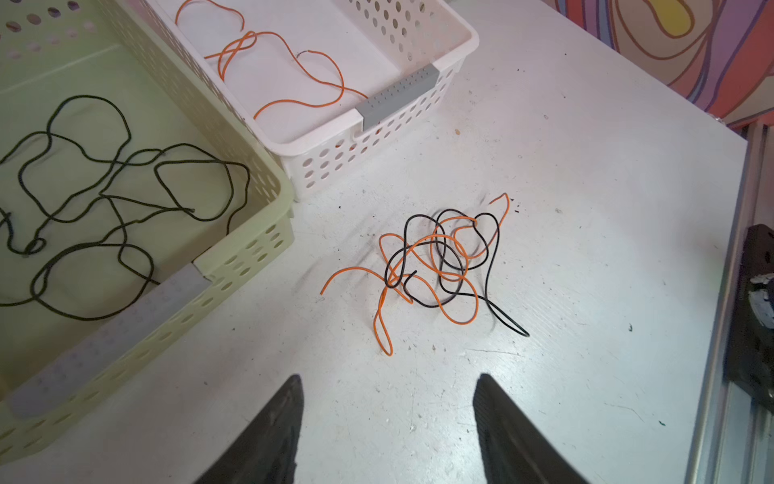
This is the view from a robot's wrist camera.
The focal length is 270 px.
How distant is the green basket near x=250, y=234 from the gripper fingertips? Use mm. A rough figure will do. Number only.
106

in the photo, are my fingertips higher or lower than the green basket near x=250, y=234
lower

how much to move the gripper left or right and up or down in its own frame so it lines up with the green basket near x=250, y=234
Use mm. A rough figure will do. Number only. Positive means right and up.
[-74, 22]

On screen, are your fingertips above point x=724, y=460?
yes

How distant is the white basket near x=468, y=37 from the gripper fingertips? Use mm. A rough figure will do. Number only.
273

